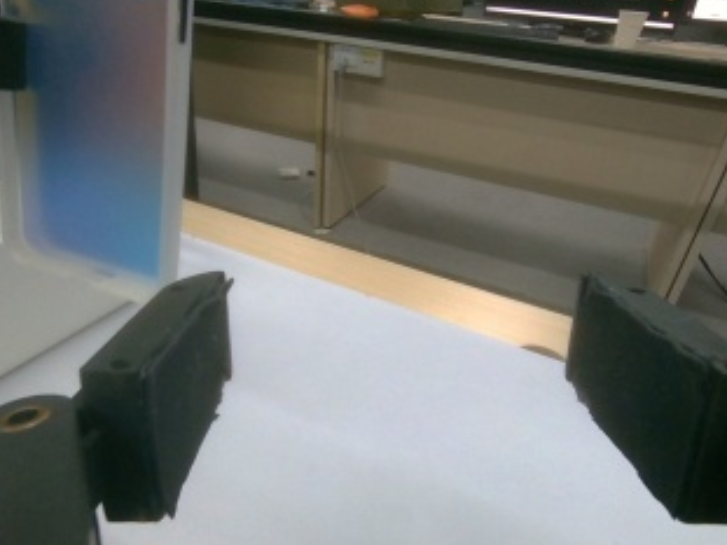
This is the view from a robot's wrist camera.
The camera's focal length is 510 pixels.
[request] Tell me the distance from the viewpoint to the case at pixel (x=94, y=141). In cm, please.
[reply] 18.3
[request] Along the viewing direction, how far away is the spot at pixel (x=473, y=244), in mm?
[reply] 2006
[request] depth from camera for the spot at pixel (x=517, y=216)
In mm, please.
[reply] 2266
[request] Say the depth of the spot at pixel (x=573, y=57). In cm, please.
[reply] 97.5
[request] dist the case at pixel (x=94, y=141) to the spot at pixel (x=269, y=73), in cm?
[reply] 175.8
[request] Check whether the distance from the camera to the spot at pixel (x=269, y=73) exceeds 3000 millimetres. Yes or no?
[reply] No.
